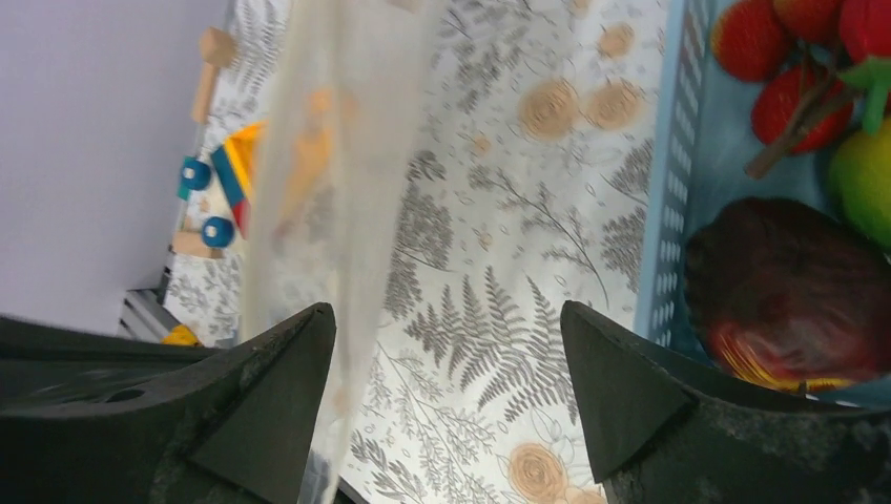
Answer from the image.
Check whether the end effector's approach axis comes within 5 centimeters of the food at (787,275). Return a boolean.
False
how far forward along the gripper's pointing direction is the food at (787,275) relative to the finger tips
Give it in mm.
23 millimeters.
